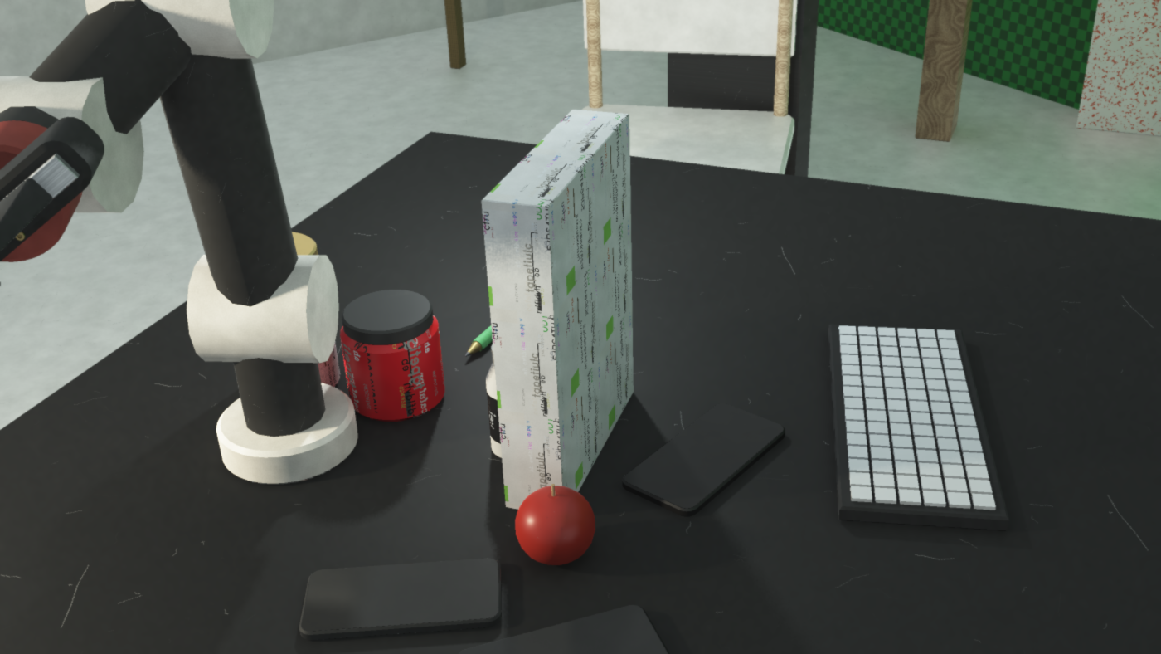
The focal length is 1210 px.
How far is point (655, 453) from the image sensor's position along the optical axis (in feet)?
3.44

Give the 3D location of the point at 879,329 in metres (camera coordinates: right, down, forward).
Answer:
(0.296, 0.003, 1.202)

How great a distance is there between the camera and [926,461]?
1010mm

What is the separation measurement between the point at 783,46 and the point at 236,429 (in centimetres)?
160.7

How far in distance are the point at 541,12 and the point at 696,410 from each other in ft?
13.25

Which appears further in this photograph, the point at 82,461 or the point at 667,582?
the point at 82,461

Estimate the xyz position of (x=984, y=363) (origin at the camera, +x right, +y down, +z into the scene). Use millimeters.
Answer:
(391, 36, 1172)

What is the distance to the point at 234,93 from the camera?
2.853 ft

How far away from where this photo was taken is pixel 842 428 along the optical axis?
106.0 centimetres

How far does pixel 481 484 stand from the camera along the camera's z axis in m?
1.03

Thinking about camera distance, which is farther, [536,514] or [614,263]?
[614,263]

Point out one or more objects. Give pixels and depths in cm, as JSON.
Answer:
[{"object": "box", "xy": [561, 300], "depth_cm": 90.8}]

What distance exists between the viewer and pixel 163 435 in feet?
3.65

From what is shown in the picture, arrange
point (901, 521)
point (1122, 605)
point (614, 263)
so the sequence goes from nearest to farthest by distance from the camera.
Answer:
point (1122, 605) < point (901, 521) < point (614, 263)

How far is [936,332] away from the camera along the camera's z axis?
3.937 ft

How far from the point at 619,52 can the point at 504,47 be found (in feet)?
1.43

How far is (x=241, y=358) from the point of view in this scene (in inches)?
39.57

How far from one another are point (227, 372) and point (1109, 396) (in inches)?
33.18
